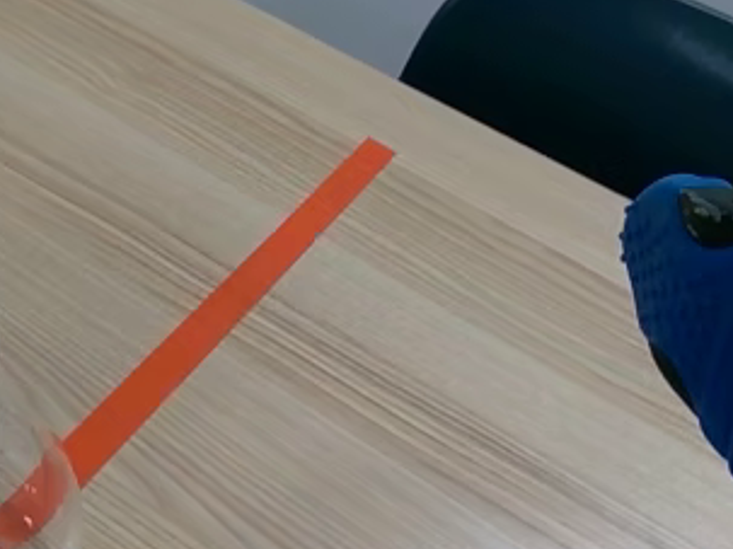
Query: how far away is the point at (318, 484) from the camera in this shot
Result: 39.7 cm.
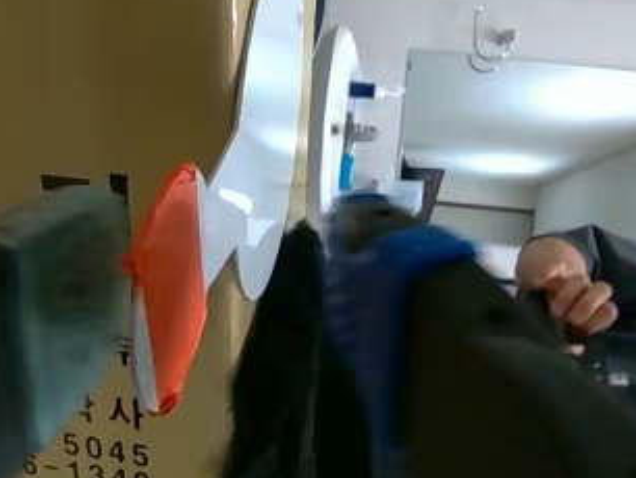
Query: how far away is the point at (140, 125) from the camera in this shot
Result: 13.2 cm.
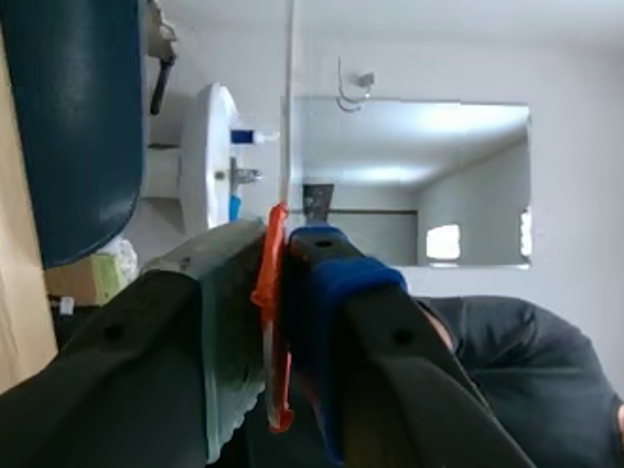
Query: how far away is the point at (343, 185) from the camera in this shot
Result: 315.0 cm.
